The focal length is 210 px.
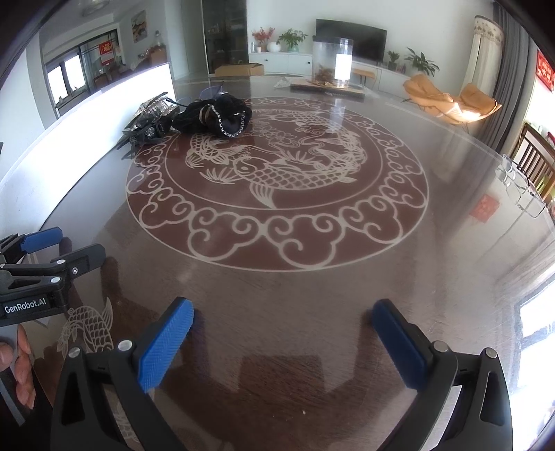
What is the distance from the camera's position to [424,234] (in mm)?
145

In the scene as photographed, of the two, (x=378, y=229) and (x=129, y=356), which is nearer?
(x=129, y=356)

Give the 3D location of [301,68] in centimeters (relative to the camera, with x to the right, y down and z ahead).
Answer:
(24.8, -213.7, 205.6)

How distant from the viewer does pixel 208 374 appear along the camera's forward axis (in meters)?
0.09

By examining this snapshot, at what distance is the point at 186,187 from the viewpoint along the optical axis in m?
0.17

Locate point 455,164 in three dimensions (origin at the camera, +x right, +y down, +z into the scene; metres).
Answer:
(0.253, -0.107, 0.219)

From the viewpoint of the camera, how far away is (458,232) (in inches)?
5.80

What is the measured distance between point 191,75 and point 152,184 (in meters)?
4.42

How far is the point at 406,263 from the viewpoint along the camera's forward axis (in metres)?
0.13

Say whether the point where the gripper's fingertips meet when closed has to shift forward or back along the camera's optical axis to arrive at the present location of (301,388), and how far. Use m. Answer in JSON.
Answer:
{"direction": "back", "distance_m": 0.040}

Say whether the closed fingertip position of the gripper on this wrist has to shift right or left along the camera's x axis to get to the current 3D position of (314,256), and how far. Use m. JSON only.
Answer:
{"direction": "right", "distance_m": 0.020}

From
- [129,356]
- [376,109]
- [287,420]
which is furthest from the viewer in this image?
[376,109]

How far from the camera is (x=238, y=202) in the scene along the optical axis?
0.534ft

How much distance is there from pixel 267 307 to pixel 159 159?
20.9cm

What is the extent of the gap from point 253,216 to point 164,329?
0.10 metres

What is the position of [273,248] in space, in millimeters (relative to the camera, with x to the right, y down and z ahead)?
(-5, 6, 138)

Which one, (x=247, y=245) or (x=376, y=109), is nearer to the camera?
(x=247, y=245)

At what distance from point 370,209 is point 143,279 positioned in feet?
0.58

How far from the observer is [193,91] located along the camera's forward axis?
40.1 centimetres

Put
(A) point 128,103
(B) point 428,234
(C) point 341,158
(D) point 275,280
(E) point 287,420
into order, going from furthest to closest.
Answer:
(A) point 128,103
(C) point 341,158
(B) point 428,234
(D) point 275,280
(E) point 287,420

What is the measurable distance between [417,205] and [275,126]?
18.9 cm

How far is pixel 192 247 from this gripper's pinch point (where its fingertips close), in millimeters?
70

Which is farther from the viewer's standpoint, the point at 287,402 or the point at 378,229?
the point at 378,229

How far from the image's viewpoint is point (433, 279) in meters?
0.12

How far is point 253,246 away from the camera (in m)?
0.14

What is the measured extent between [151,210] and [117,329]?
0.340 ft

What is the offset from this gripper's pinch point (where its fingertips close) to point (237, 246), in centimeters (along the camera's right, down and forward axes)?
(-3.0, -3.1, 1.0)
